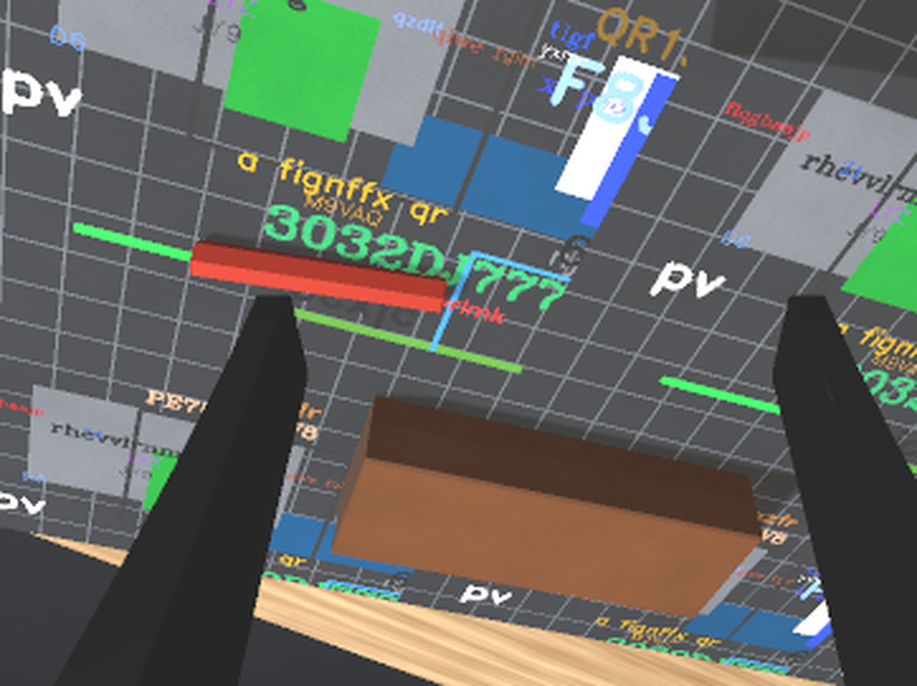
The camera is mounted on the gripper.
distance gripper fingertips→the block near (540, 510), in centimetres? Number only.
16
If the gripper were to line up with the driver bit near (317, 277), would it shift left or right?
left
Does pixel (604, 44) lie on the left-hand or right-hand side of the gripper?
right
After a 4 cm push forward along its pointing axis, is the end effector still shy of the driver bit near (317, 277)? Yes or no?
Yes
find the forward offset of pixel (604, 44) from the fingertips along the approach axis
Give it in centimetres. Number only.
10
